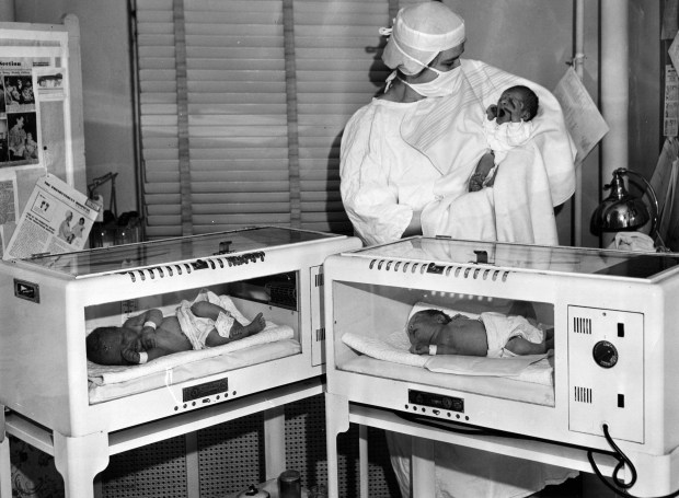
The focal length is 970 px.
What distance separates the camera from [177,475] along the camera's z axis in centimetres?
314

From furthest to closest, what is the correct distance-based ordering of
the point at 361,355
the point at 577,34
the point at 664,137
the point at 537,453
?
the point at 577,34 > the point at 664,137 > the point at 361,355 > the point at 537,453

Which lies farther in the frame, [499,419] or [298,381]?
[298,381]

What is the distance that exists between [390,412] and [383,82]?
163cm

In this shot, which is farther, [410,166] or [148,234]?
[148,234]

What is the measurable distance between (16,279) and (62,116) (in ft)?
3.95

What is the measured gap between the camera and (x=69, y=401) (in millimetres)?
1949

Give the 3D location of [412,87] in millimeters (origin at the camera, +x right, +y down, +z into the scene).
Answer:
(219, -486, 2908)

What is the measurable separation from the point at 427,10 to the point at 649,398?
1482 mm

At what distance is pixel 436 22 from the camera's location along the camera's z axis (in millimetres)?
2809

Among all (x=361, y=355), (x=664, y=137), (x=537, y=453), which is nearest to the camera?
(x=537, y=453)

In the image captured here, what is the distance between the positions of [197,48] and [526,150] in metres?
1.27

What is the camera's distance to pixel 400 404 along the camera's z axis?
82.3 inches

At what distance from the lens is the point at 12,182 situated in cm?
302

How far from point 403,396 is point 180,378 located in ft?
1.61

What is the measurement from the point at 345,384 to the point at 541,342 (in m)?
0.45

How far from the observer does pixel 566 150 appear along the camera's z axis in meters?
2.86

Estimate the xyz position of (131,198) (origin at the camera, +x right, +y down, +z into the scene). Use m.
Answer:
(-0.75, -0.18, 3.49)

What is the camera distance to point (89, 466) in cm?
198

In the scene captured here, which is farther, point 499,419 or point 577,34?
point 577,34

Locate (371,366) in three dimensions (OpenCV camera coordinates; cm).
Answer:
(7, 26, 215)

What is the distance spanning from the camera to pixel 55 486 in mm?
3131

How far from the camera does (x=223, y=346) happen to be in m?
2.24
